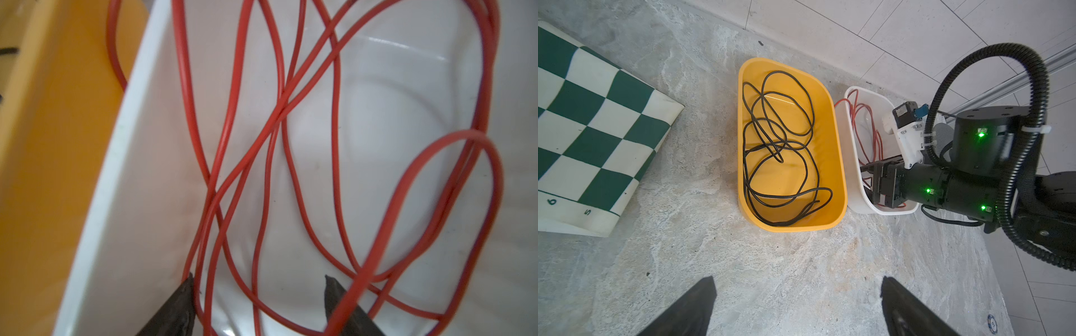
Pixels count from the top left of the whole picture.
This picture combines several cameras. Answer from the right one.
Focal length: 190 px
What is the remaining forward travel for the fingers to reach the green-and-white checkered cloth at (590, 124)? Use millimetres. 157 millimetres
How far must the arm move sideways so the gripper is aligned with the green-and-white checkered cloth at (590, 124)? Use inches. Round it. Left 9 inches
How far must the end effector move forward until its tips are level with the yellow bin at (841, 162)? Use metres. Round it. 0.22 metres
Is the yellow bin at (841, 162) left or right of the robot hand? Right
